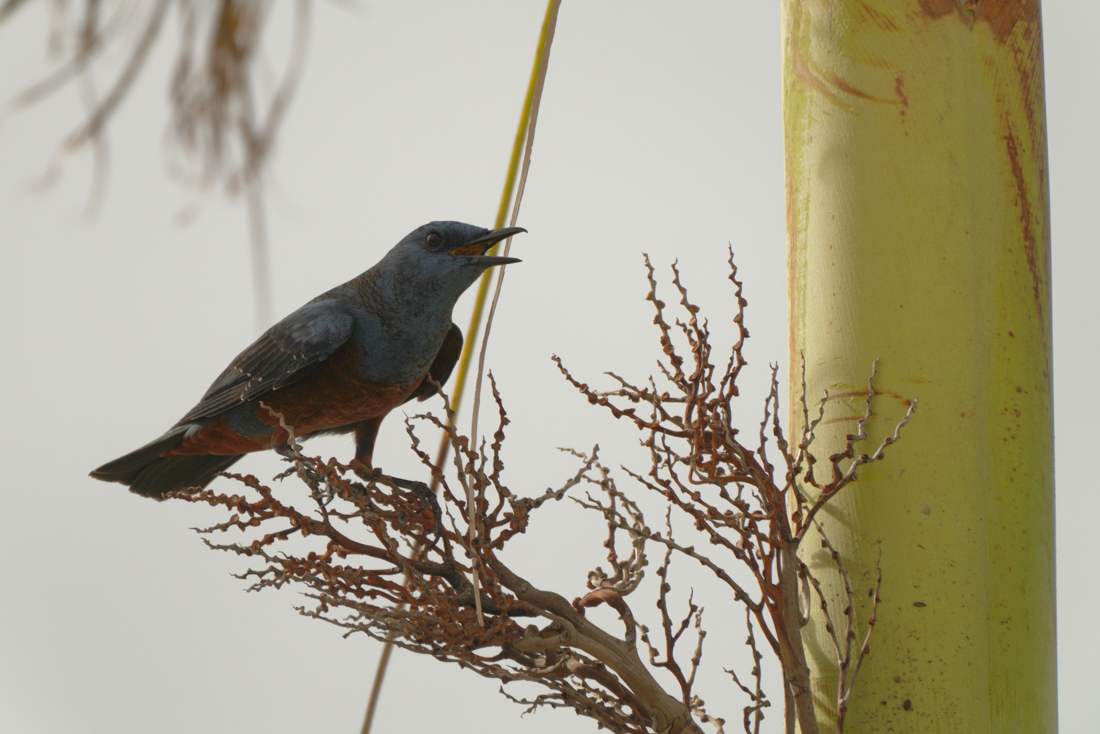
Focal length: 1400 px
In the real scene, the bird at 328,363 and pixel 880,505 are separated by 0.240 m, point to point.
In the real scene, pixel 867,251 and pixel 877,400 are separated by 0.048 m, point to point.
The range from the camera to pixel 867,251 is 0.454 m.
The bird lies at roughly 0.574 m from the camera.
In camera coordinates, pixel 877,400 has a depth of 0.448 m.
Pixel 880,505 lies at roughly 0.444 m from the camera.
The distance between the lens and pixel 931,267 is 0.448 m.
